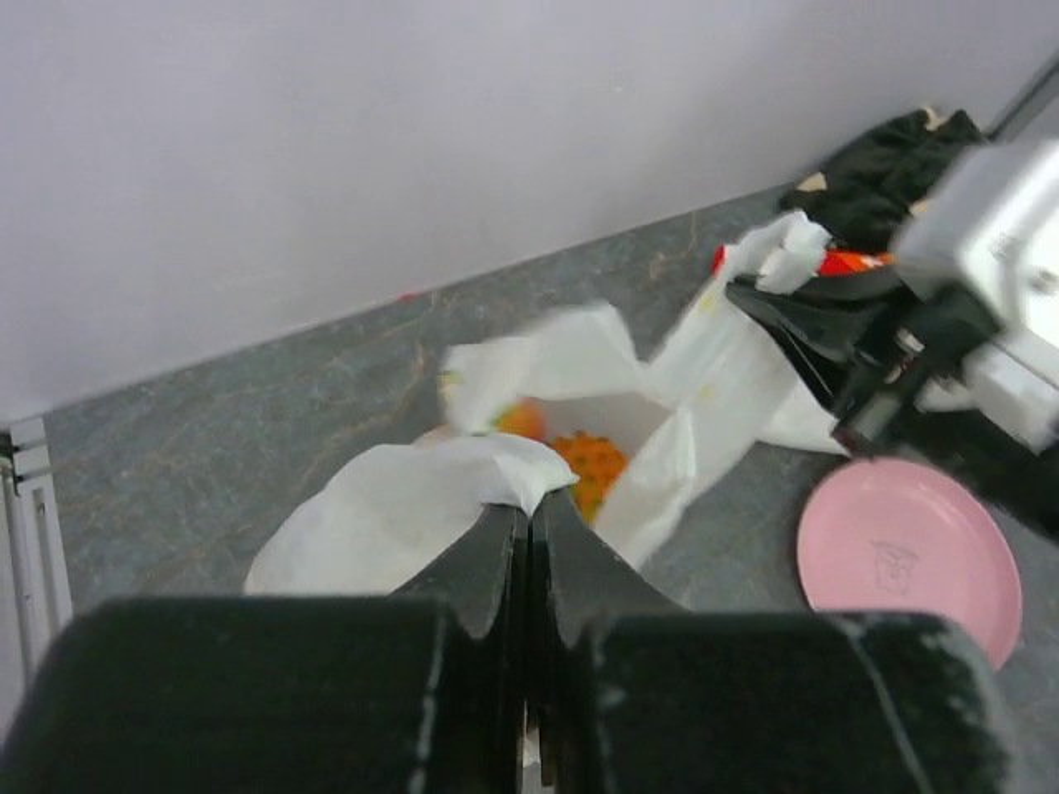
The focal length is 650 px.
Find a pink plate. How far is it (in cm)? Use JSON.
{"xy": [896, 536], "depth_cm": 59.5}
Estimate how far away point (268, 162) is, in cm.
45.5
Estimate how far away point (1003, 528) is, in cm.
61.4
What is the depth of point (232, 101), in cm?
40.4
